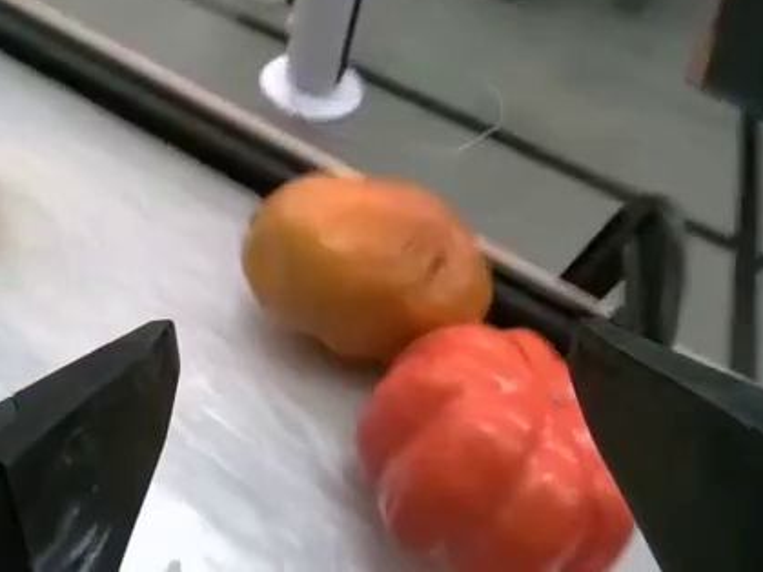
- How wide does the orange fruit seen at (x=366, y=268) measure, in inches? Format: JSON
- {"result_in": 3.5}
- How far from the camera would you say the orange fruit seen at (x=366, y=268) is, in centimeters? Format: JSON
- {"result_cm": 19.7}
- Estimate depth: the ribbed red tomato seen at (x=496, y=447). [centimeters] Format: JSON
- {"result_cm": 15.6}
